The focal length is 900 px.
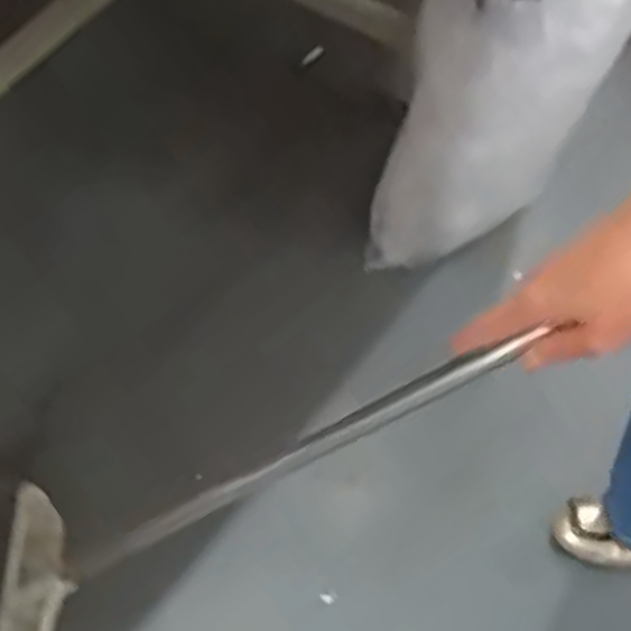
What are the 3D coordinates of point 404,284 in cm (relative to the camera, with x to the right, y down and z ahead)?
(11.1, -3.7, 121.6)

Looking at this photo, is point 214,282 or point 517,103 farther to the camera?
point 214,282

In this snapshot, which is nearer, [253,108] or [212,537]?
[212,537]

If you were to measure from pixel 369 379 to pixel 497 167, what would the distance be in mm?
287

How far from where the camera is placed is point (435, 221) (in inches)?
46.08

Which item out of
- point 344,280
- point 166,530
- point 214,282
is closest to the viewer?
point 166,530

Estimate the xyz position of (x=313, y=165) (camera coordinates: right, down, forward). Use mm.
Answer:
(-9, -223, 1434)

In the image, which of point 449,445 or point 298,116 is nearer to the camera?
point 449,445

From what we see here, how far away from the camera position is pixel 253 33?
4.496ft

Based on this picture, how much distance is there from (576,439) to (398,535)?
22.7 cm

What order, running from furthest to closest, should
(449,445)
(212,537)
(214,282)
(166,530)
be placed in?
(214,282), (449,445), (212,537), (166,530)

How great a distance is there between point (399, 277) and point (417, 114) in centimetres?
20.2

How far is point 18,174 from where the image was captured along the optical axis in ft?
3.90

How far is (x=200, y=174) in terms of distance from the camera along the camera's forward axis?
134.4 cm

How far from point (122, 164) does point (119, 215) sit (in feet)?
0.23

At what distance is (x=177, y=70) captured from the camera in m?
1.31

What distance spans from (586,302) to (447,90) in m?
0.60

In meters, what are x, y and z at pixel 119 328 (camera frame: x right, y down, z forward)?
(-0.286, 0.018, 1.295)

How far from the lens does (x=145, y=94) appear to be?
1.29 m

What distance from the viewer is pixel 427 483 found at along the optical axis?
1032mm

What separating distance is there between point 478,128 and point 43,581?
0.68 m

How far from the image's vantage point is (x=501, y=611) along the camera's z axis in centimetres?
98.3

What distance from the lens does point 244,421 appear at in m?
1.09
